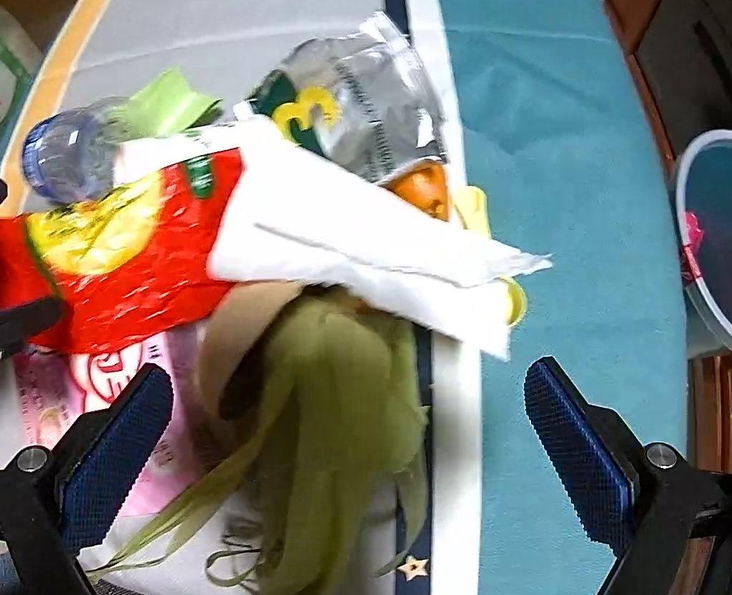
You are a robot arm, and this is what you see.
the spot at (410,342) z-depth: 21cm
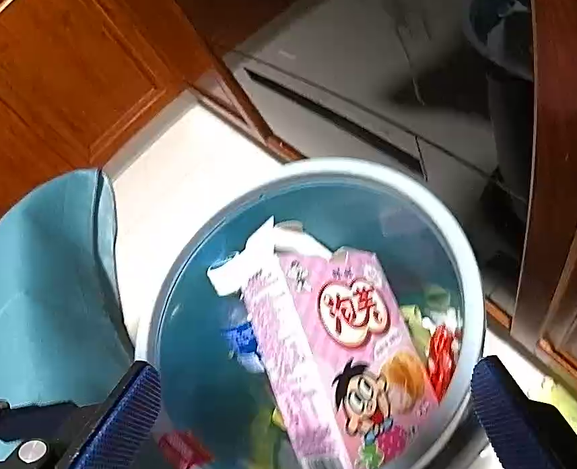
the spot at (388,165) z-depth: 45cm
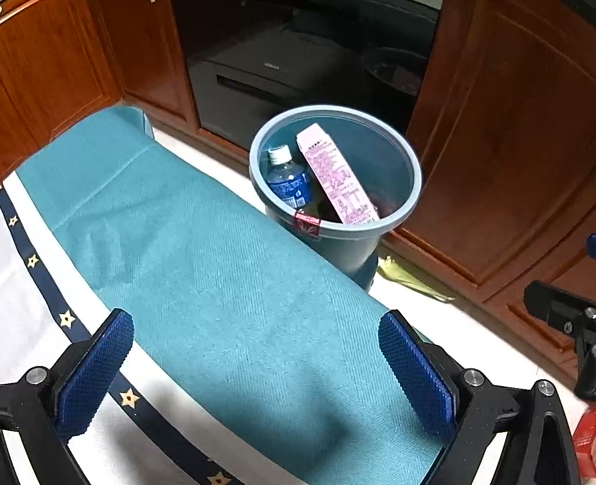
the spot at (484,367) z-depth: 66cm
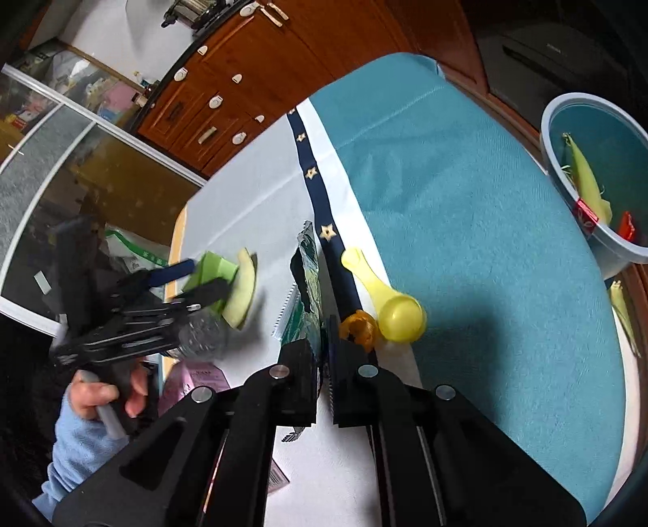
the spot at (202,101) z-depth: 86cm
